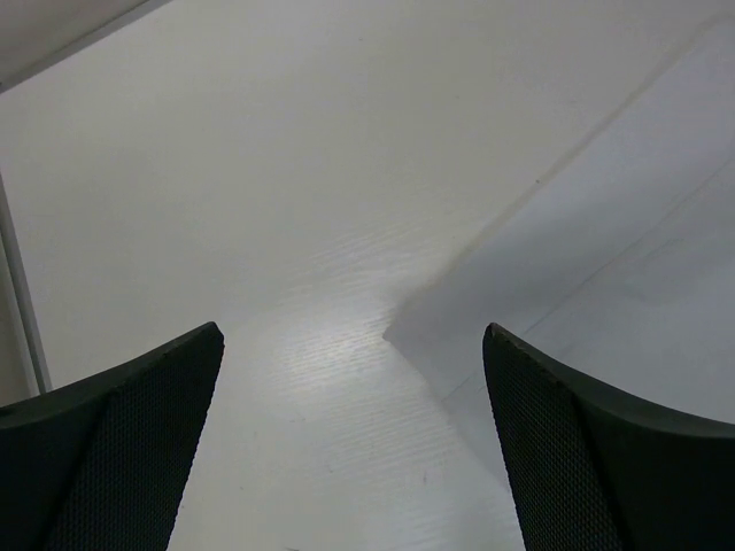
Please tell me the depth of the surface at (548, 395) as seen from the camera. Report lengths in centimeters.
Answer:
9.3 centimeters.
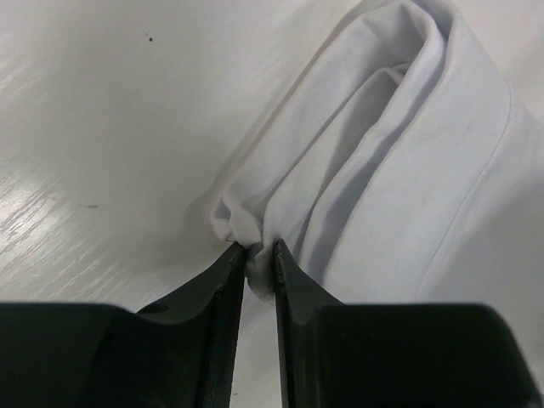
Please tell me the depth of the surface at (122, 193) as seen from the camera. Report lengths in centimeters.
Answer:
12.8 centimeters.
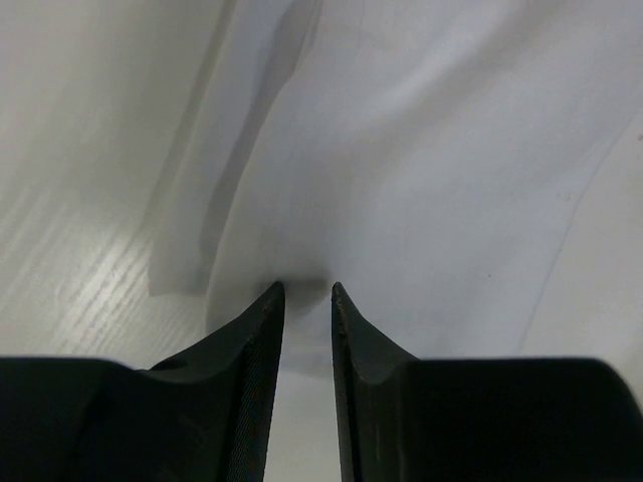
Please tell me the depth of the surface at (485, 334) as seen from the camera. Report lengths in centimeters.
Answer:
21.7 centimeters.
